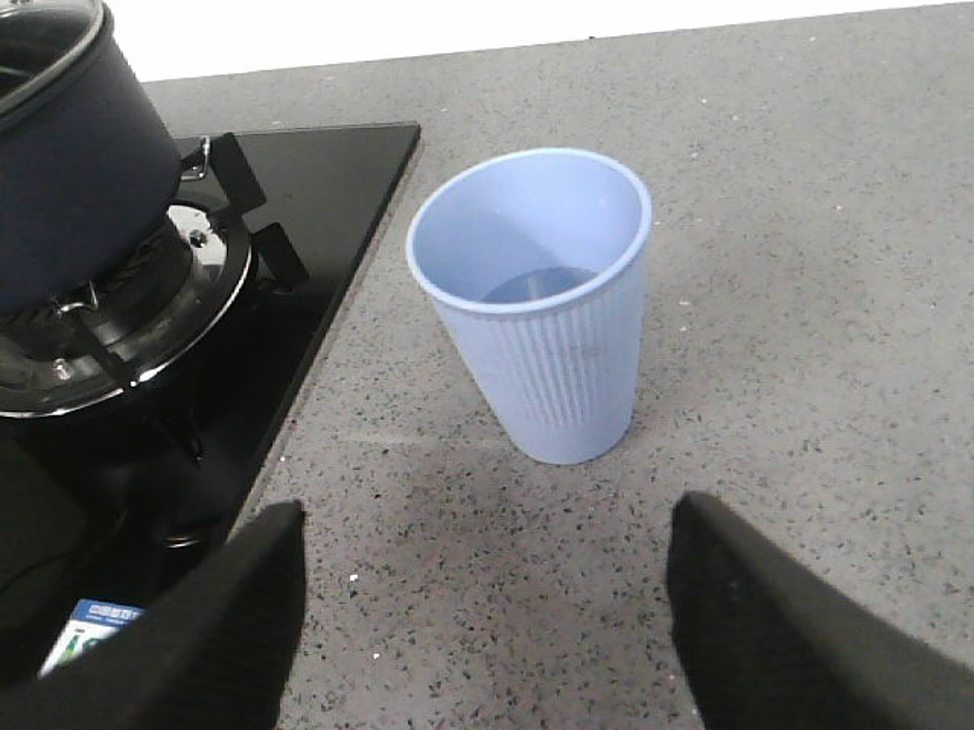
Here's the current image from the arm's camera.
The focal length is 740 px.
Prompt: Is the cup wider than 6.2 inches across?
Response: no

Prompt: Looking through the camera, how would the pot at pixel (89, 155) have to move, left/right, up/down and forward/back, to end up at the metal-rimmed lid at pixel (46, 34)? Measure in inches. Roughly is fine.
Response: left: 2, then up: 3, then forward: 2

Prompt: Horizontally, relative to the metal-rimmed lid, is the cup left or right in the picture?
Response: right

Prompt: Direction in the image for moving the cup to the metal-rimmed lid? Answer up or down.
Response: up

